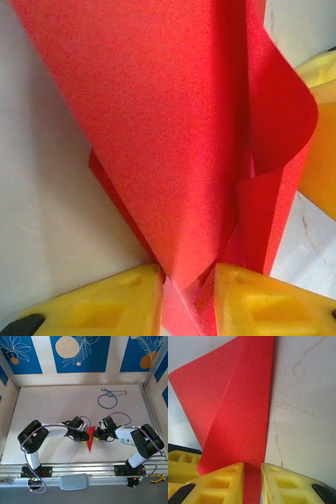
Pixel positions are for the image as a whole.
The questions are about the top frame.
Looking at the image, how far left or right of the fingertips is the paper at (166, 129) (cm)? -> 0.5 centimeters to the left
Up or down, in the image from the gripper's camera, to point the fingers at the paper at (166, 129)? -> up
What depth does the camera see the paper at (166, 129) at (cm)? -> approximately 7.3 centimeters
